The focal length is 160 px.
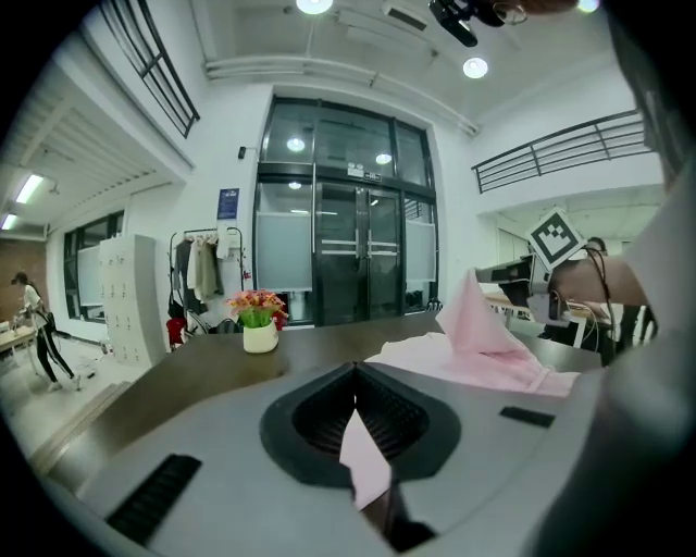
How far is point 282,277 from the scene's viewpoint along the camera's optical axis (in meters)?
2.46

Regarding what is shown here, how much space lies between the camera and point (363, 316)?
2.86m

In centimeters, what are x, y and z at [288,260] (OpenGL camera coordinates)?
(-97.2, 31.4, -246.6)

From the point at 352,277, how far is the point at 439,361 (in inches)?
94.62

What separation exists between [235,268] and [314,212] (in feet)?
4.65

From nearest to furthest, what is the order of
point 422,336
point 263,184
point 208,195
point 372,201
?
point 422,336
point 208,195
point 263,184
point 372,201

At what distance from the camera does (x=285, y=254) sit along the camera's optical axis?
2.44m

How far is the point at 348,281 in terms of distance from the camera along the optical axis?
273.2 cm

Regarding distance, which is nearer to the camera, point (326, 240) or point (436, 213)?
point (326, 240)

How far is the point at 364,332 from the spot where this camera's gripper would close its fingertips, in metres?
0.53

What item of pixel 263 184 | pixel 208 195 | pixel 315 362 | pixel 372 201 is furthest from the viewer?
pixel 372 201

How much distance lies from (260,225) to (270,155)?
4.245ft

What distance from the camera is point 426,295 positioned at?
339.8 centimetres

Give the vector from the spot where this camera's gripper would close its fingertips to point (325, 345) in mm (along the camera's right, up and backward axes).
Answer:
(-91, -158, -402)

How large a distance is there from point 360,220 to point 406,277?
4.454 ft

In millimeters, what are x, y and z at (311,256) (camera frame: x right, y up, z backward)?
(-608, 377, -2481)

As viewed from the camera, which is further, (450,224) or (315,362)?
(450,224)

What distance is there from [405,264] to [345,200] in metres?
1.58

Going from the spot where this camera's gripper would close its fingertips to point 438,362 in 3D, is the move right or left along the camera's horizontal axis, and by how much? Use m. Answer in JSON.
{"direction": "right", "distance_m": 0.215}

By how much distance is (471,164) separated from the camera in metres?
3.09

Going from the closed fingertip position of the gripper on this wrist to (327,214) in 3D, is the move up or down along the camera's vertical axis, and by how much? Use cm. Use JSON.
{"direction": "up", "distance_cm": 112.3}

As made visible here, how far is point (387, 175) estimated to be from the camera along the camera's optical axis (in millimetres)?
2886

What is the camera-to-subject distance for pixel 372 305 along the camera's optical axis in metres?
2.89

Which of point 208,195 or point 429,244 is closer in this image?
point 208,195

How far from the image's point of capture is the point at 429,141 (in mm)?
2969

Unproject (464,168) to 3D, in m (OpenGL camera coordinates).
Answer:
(2.730, 2.708, -3.025)

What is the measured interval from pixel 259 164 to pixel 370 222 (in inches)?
81.82
